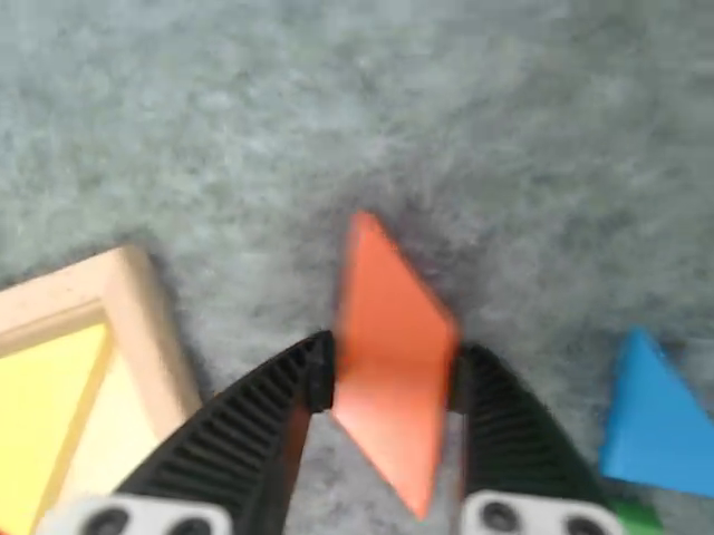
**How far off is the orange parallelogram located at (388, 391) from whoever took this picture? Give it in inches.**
4.6 inches

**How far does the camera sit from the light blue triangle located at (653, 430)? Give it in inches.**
4.3 inches

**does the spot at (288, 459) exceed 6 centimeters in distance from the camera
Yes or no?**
yes

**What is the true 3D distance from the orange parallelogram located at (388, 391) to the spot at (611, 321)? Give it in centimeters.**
5.3 centimeters

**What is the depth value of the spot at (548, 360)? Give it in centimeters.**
11.8 centimeters

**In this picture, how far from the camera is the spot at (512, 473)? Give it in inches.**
3.3 inches

